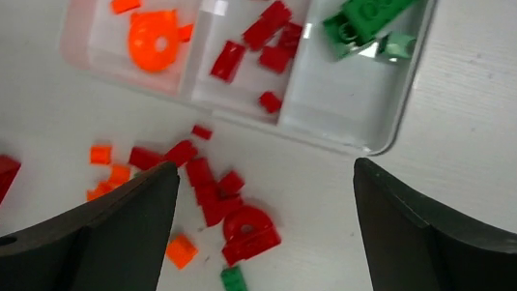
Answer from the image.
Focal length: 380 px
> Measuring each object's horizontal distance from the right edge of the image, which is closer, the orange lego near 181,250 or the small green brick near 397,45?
the small green brick
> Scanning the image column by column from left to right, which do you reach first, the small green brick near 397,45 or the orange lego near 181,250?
the orange lego
